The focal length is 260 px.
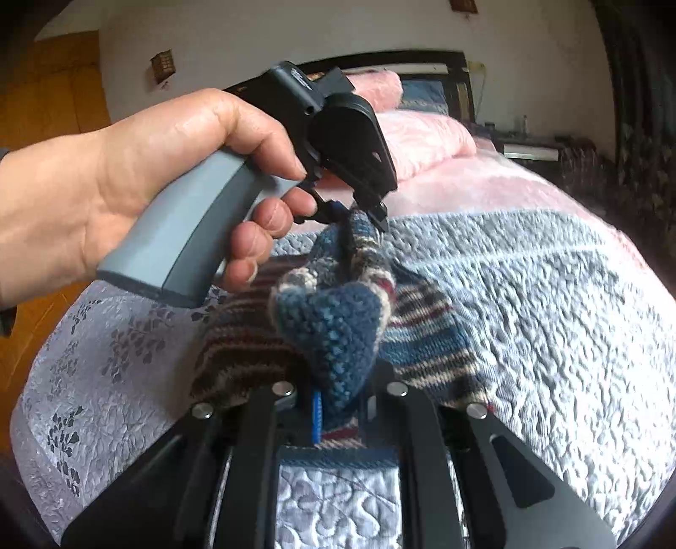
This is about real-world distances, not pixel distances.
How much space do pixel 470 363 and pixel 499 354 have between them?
0.058 metres

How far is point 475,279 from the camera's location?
0.323 meters

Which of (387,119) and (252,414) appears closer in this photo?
(252,414)

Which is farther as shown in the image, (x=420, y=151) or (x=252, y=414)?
(x=420, y=151)

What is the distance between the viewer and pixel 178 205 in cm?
10.1

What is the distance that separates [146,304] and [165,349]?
0.609 ft

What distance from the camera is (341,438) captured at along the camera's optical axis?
0.519ft

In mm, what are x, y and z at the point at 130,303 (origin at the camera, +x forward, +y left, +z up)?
(455, 470, -61)

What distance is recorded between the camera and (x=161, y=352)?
1.021 ft

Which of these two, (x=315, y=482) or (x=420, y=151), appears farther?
(x=420, y=151)

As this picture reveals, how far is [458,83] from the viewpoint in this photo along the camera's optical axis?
3.652 ft

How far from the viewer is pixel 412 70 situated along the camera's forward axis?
3.727 feet

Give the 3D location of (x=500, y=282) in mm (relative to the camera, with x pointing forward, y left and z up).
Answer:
(306, -223, -9)

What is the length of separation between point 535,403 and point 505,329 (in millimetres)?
100

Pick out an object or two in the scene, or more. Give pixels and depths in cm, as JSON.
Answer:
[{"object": "striped knitted garment", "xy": [330, 334], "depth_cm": 8.6}, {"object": "grey quilt", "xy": [528, 304], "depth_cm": 26.3}]

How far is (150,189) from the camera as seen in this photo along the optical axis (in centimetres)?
8.7

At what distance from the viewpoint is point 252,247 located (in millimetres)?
129
